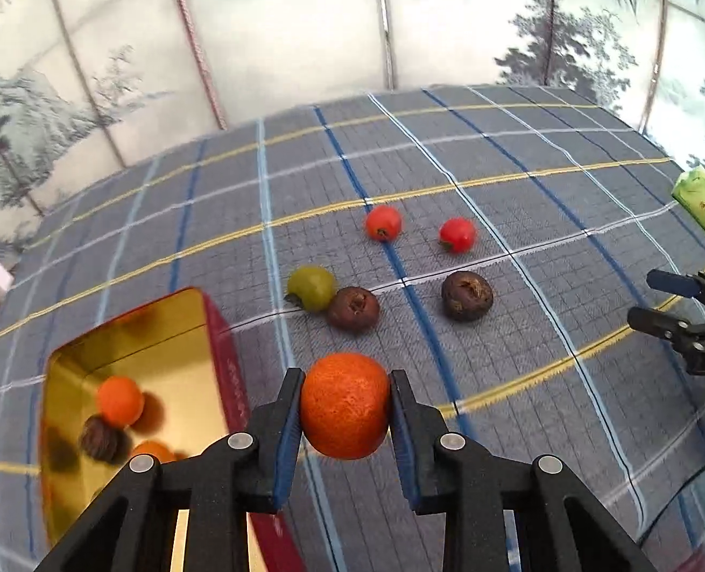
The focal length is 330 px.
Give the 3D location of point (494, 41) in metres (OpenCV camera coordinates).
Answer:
(0.408, -0.699, 0.686)

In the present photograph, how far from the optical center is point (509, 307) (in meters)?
0.24

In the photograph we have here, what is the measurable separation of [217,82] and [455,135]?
66.5 centimetres

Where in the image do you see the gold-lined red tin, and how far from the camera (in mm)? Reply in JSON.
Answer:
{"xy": [171, 326], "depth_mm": 240}

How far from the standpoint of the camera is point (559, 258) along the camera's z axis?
0.868ft

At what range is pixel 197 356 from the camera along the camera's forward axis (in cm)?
24.1

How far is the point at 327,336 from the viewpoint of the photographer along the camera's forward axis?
0.797ft

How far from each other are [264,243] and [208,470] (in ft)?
0.89

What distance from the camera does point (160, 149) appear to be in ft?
2.88

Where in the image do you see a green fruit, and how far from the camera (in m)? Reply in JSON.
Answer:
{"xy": [312, 287], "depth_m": 0.237}

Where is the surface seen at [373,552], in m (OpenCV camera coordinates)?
(0.013, 0.153, 0.145)

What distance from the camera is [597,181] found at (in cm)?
33.6

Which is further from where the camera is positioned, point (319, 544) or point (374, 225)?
point (374, 225)

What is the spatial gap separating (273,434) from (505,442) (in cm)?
16.5

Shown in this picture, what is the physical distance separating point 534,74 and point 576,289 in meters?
0.89

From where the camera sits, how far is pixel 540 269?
0.851 feet

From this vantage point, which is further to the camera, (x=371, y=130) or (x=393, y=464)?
(x=371, y=130)

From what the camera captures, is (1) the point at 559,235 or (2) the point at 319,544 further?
(1) the point at 559,235

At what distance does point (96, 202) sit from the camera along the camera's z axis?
457 mm
